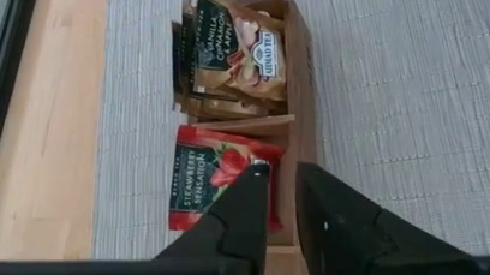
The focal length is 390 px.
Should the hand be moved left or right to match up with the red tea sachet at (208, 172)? left
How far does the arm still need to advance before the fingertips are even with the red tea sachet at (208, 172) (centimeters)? 12.3 cm
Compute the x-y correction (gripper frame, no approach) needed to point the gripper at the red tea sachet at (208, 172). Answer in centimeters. 3.2 cm left, 7.0 cm down
